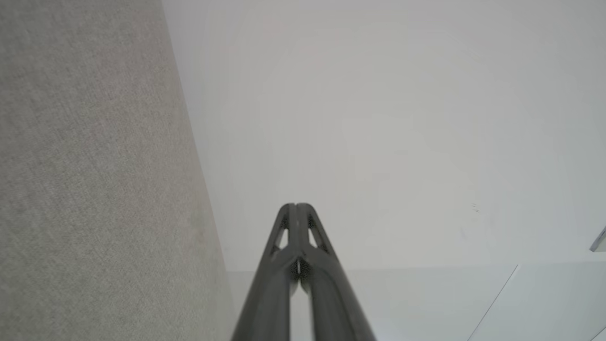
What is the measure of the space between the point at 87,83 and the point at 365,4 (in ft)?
1.405

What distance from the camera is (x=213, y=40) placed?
49.5cm

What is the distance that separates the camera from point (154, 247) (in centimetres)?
23.2

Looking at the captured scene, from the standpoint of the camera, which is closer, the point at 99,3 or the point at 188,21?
the point at 99,3

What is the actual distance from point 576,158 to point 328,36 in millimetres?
569

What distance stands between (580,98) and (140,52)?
697 mm

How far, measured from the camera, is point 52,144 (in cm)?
14.9

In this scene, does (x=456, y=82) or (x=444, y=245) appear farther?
(x=444, y=245)

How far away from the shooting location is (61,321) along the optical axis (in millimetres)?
150

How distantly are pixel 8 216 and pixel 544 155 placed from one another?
0.782m

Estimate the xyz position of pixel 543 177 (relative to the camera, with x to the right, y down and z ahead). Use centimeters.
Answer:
(52.4, 1.5, 59.8)

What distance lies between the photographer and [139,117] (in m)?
0.223

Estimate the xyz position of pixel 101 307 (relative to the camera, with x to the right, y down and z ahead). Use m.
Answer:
(-0.133, 0.090, 0.178)

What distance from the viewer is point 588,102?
494mm

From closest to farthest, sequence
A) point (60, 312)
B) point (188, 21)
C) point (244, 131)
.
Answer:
point (60, 312) → point (188, 21) → point (244, 131)

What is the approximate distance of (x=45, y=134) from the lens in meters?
0.145

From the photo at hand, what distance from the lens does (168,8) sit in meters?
0.464

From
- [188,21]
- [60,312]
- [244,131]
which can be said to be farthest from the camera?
[244,131]

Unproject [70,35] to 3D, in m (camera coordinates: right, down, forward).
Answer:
(-0.142, -0.083, 0.161)

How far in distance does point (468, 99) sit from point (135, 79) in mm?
539

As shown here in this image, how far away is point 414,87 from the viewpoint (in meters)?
0.522

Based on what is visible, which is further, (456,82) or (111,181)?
(456,82)

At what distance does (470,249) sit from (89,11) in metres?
0.877
